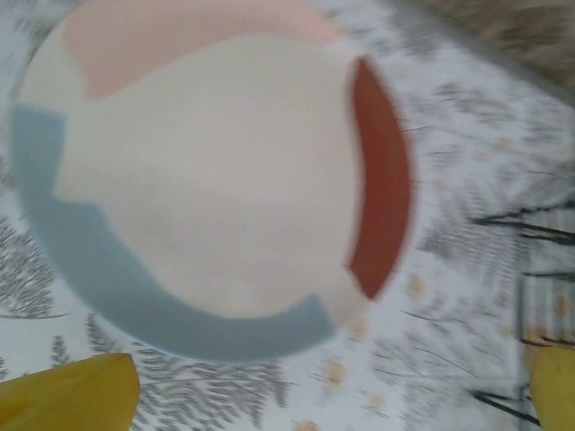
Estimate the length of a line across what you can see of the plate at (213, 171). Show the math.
Physical size ≈ 24.7 cm
Opposite edges: (15, 173), (409, 173)
Size in pixels = 409 − 15 = 394 px
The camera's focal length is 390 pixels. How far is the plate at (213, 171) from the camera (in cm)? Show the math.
Distance = focal length × physical size / size in pixels = 390 × 24.7 / 394 = 24.4 cm
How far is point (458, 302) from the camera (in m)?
0.328
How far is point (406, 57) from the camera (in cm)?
33.8
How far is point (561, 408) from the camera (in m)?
0.082
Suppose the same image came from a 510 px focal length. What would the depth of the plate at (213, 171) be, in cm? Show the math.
Distance = focal length × physical size / size in pixels = 510 × 24.7 / 394 = 32.0 cm
